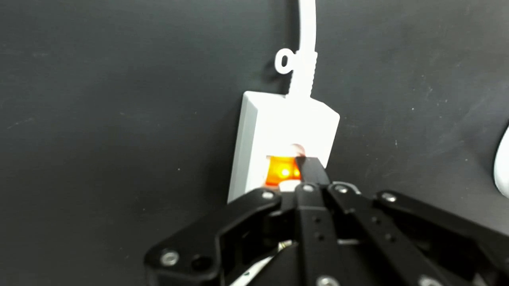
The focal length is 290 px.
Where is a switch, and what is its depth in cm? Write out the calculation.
Position in the image: (282, 171)
Edge pixels: (282, 181), (283, 156)
Size in the image = √((283 − 282)² + (181 − 156)²) = 25 px
True size ≈ 1.5 cm
Distance = focal length × true size ÷ size in the image = 290 × 1.5 ÷ 25 = 17.4 cm
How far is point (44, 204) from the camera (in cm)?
18.1
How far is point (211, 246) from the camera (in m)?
0.09
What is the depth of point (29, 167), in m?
0.17
